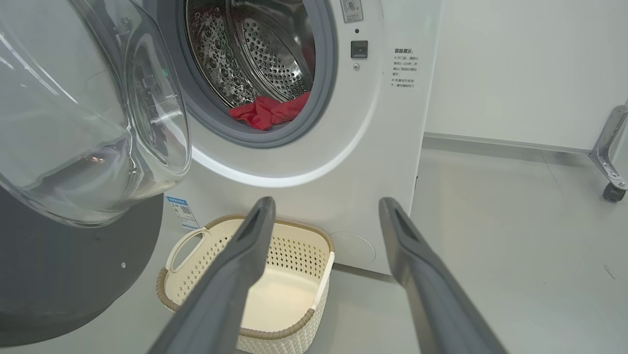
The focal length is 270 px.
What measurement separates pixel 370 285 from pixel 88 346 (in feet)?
1.973

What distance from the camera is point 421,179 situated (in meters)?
0.904

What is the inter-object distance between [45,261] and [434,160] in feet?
3.513

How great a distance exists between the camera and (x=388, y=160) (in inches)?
16.34

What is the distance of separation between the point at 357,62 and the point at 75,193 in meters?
0.355

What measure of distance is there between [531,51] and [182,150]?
97.5 cm

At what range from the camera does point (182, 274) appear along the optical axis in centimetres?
48.9

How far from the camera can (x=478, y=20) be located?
0.784 meters

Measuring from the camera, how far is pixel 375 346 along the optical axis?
1.515 feet

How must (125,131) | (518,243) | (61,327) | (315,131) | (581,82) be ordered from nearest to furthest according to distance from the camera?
(61,327) → (125,131) → (315,131) → (518,243) → (581,82)

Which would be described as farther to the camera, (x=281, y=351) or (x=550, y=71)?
(x=550, y=71)

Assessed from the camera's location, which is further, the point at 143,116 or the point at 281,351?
the point at 281,351

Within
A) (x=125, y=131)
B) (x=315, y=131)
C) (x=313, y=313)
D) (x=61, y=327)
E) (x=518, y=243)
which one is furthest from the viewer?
(x=518, y=243)

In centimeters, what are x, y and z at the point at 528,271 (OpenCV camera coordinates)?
(49.3, 21.7, 57.0)

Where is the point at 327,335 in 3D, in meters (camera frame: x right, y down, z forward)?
(0.025, 0.309, 0.487)

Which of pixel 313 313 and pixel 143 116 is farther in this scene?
pixel 313 313

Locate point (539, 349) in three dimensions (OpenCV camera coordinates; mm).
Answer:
(409, 312, 428)

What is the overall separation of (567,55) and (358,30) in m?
0.793

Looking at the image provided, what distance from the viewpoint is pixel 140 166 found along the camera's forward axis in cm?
27.1

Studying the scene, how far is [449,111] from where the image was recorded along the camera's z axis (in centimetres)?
93.9

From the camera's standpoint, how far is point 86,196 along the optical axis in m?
0.243

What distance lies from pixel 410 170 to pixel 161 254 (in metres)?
0.663

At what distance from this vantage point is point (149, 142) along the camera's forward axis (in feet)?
0.947
